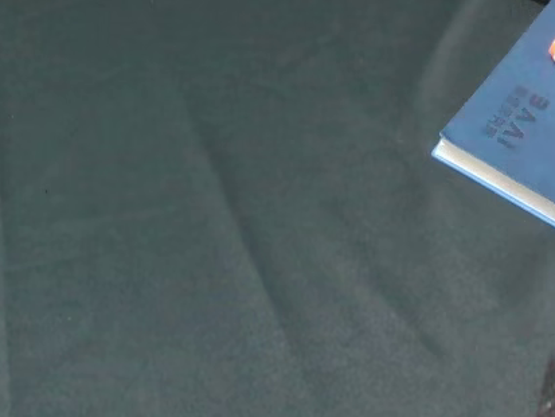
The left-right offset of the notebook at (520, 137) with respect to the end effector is 180 mm right.
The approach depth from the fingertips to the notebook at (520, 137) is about 303 mm.
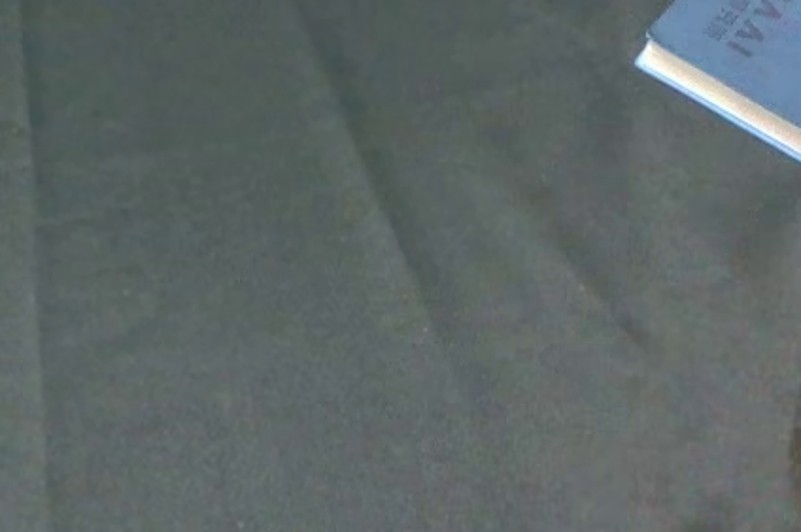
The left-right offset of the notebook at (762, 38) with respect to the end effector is 179 mm right.
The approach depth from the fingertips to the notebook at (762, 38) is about 305 mm.
